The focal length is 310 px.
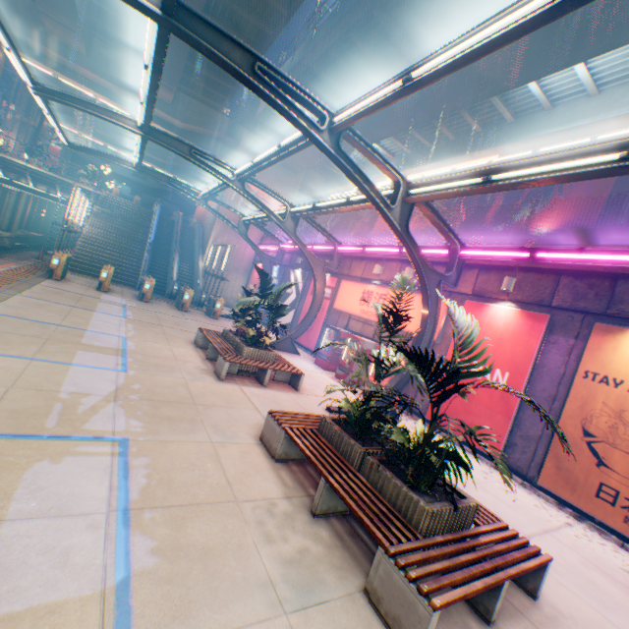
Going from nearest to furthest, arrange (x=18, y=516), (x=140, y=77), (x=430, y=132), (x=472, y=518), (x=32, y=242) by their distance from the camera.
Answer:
(x=18, y=516)
(x=472, y=518)
(x=430, y=132)
(x=140, y=77)
(x=32, y=242)

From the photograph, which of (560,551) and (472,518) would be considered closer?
(472,518)

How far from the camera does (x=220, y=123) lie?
26.1 m

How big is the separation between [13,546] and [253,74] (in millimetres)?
7819

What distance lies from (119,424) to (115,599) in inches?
117

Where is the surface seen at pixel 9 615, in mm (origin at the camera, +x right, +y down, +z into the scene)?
(-2217, 2189, 2285)

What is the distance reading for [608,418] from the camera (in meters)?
7.23

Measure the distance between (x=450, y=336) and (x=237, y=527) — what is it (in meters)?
9.51

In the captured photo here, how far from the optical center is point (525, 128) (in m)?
15.8

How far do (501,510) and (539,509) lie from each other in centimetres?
144

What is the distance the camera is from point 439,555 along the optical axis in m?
3.56

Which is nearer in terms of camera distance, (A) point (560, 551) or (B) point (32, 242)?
(A) point (560, 551)

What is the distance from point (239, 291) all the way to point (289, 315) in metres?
10.3

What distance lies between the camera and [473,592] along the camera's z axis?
3164 mm

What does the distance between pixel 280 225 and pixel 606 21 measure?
41.4ft

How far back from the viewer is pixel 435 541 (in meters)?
3.74

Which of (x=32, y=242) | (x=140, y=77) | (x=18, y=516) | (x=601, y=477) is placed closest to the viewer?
(x=18, y=516)

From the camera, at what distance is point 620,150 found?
509 cm

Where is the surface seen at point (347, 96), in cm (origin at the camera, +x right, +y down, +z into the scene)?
(200, -1322, 1909)

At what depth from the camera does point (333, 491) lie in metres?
4.50

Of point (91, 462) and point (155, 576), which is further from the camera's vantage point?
point (91, 462)

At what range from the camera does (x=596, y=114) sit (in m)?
13.4

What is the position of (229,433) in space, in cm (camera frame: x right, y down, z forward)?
(-161, 226, 595)
